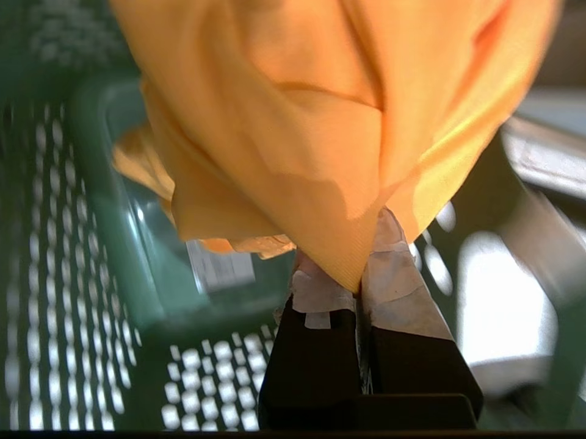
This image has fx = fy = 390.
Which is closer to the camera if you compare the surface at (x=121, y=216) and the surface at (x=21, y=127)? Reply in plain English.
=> It's the surface at (x=21, y=127).
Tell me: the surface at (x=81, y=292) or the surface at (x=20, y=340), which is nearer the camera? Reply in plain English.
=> The surface at (x=20, y=340), by the look of it.
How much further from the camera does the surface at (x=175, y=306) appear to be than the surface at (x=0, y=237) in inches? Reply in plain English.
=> Close to 10.0 inches.
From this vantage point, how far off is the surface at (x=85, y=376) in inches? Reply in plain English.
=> Maybe 14.5 inches.
